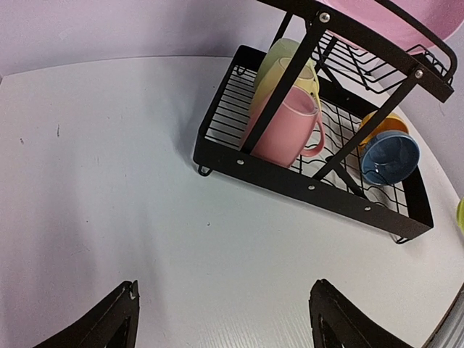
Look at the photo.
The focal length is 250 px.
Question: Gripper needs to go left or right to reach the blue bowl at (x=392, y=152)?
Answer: right

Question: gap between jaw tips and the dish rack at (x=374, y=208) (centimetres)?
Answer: 29.0 cm

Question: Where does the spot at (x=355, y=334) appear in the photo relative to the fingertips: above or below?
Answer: below

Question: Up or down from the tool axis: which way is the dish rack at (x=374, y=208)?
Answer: down

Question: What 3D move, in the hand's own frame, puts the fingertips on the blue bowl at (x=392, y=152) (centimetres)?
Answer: right: 31.1 cm, then down: 4.9 cm, then forward: 30.3 cm

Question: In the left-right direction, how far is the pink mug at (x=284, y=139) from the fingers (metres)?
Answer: right: 0.068 m

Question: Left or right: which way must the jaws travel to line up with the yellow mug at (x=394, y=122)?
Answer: right

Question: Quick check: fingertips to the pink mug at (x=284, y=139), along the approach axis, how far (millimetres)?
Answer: 206 mm

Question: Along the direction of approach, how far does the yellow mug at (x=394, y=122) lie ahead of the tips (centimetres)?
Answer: 31.6 cm

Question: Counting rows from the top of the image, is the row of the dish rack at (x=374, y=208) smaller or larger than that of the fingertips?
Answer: smaller

